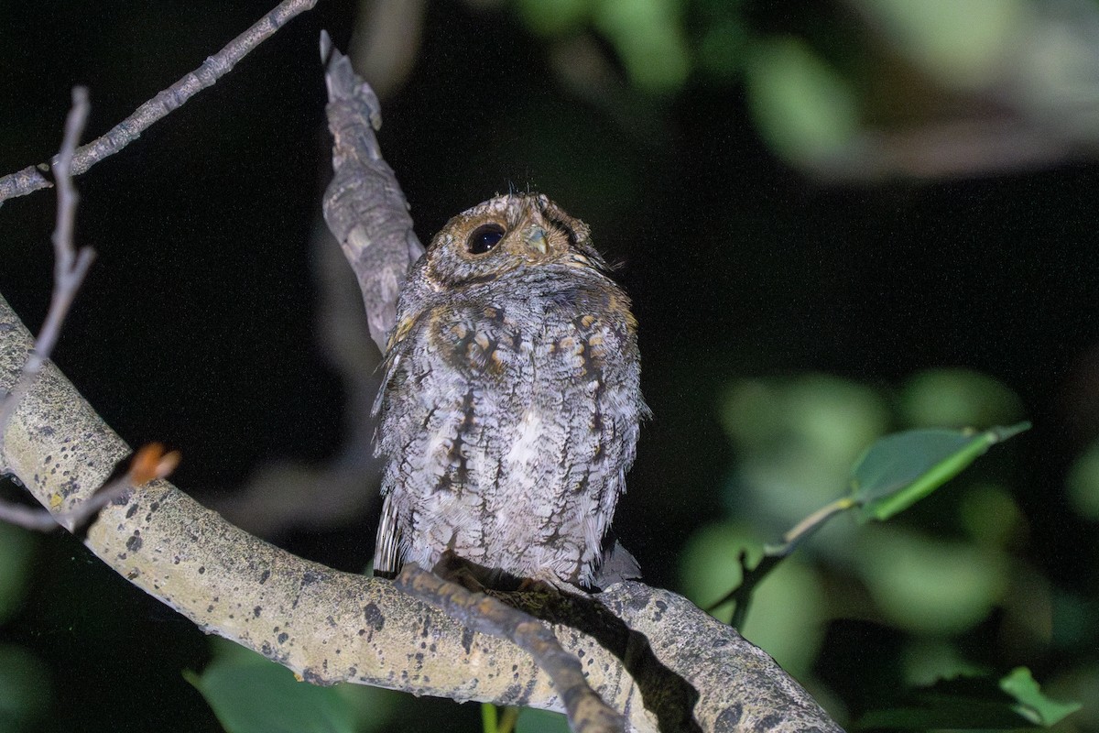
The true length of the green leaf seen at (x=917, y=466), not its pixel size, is 51 mm.
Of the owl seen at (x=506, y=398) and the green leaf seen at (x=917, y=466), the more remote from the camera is the owl.
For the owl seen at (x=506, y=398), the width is 95 mm.
